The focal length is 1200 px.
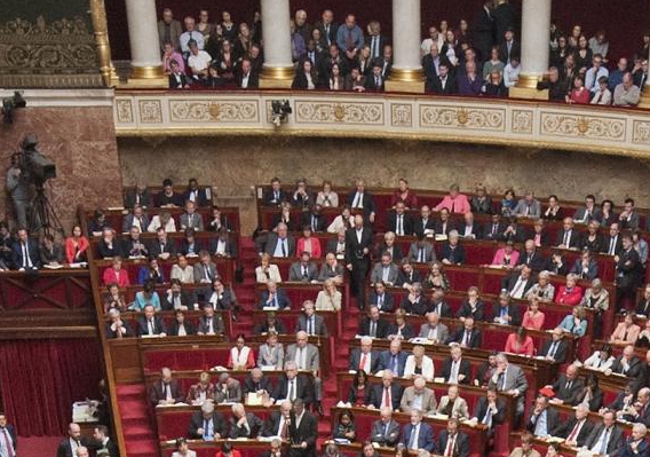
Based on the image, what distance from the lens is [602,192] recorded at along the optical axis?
17153 millimetres

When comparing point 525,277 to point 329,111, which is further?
point 329,111

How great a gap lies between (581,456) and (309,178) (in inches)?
296

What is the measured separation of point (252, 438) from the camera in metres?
12.9

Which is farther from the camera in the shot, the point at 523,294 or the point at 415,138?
the point at 415,138

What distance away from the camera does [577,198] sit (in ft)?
56.6

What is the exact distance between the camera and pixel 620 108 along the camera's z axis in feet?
53.7

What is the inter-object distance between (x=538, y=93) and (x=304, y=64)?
135 inches

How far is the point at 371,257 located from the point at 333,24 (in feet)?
17.7

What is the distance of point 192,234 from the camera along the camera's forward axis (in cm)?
1576

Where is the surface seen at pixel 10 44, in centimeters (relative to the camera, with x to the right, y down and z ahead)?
(-433, -254, 1651)

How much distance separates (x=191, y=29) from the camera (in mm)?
18079

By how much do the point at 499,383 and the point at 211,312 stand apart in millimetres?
3590

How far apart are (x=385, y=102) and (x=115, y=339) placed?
549 centimetres

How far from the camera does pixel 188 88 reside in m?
17.5

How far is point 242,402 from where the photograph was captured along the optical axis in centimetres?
1325

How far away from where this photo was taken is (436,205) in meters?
17.1

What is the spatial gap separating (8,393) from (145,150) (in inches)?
171

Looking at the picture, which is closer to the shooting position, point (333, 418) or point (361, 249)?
point (333, 418)

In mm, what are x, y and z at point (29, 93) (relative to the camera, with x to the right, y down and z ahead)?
(-4114, -1878, 16651)

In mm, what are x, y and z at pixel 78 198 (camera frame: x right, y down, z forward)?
(-3539, -427, 17172)
